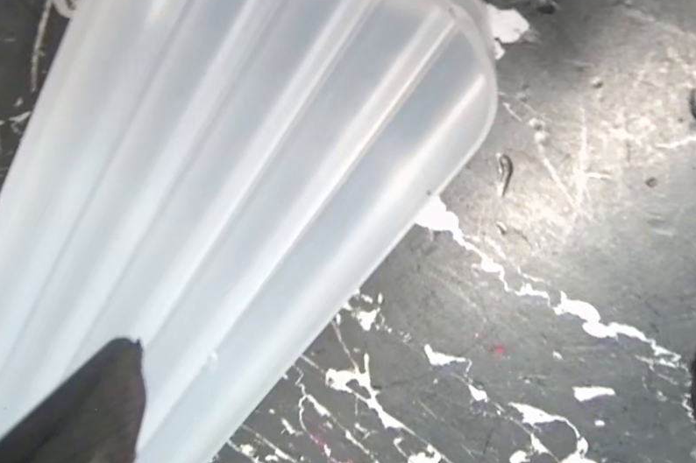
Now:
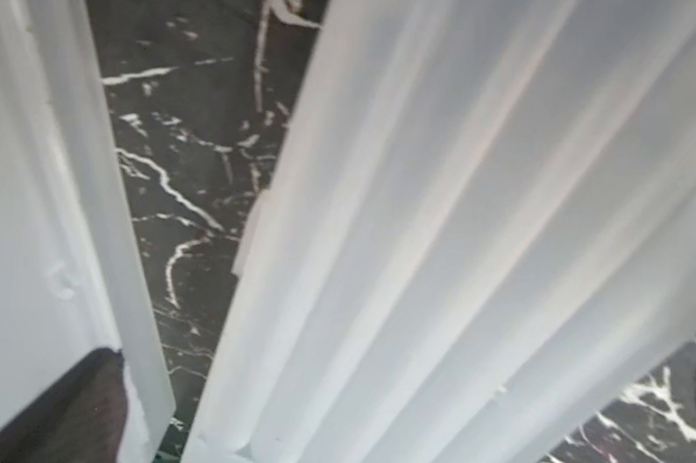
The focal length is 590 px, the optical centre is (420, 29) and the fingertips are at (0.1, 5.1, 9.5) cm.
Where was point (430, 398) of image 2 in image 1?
[156, 369]
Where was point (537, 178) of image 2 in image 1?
[239, 158]
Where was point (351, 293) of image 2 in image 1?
[87, 254]
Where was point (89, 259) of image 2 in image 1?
out of view
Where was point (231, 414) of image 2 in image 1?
out of view
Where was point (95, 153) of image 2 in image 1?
out of view
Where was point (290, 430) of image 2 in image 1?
[19, 401]
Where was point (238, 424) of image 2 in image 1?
out of view
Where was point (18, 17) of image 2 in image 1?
out of view
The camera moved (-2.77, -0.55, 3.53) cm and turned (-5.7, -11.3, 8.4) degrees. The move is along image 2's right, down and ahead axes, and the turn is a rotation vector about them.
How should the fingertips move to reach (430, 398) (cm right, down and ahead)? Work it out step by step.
Match in image 1: (156, 369)
Lens distortion: small
Corrected for the turn = (156, 369) rotated by (5.7, 11.3, -8.4) degrees = (337, 302)
Shift in y = 302 − 398 = -96 px
Pixels from centre = 302 − 29 = 273 px
Depth = (focal length × move down − pixels from centre × move ahead) ÷ shift = (590 × (-0.55) − 273 × 3.53) ÷ (-96) = (-324.5 − 963.69) ÷ (-96) = -1288.19 ÷ (-96) = 13.4 cm
Right of the camera ≈ 0.2 cm
Down from the camera ≈ 7.8 cm
Offset = (right, down, depth) − fingertips = (0.2, 7.8, 13.4) − (0.1, 5.1, 9.5) = (0.1, 2.7, 3.9) cm
Between the fingers? no
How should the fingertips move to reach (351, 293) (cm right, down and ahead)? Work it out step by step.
Match in image 1: (87, 254)
Lens distortion: small
Corrected for the turn = (87, 254) rotated by (5.7, 11.3, -8.4) degrees = (262, 207)
Shift in x = 262 − 351 = -89 px
Pixels from centre = 262 − 420 = -158 px
Depth = (focal length × move right − pixels from centre × move ahead) ÷ shift = (590 × (-2.77) − (-158) × 3.53) ÷ (-89) = (-1634.3 − (-557.74)) ÷ (-89) = -1076.56 ÷ (-89) = 12.1 cm
Right of the camera ≈ -1.4 cm
Down from the camera ≈ 5.0 cm
Offset = (right, down, depth) − fingertips = (-1.4, 5.0, 12.1) − (0.1, 5.1, 9.5) = (-1.5, -0.1, 2.6) cm
Between the fingers? no
